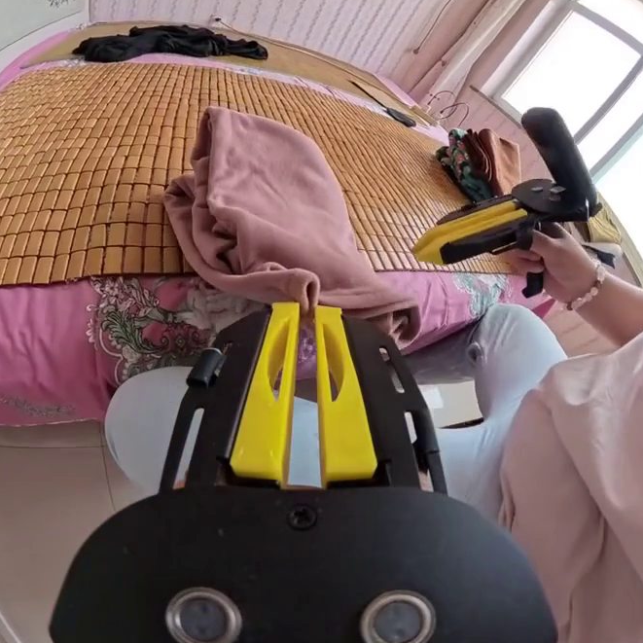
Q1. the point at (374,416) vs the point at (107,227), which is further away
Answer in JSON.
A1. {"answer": "point at (107,227)"}

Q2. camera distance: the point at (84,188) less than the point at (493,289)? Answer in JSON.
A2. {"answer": true}

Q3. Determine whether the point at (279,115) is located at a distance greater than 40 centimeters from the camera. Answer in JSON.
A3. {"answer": true}

